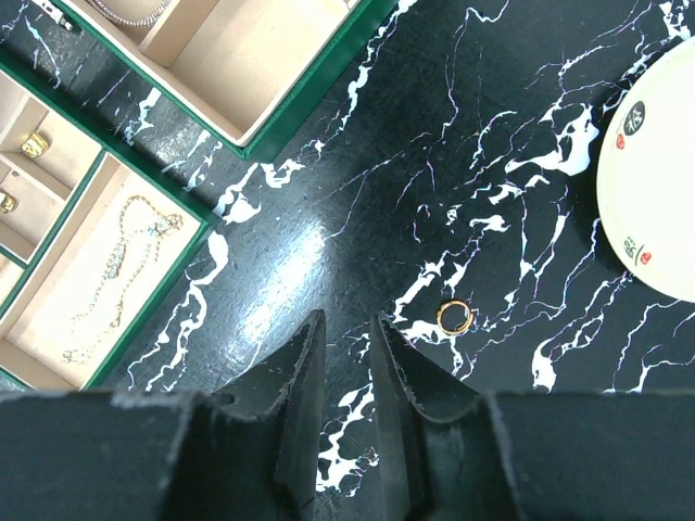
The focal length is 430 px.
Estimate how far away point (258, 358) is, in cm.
27.3
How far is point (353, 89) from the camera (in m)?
0.240
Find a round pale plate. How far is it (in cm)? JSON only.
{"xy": [645, 183], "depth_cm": 24.4}
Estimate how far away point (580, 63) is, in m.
0.237
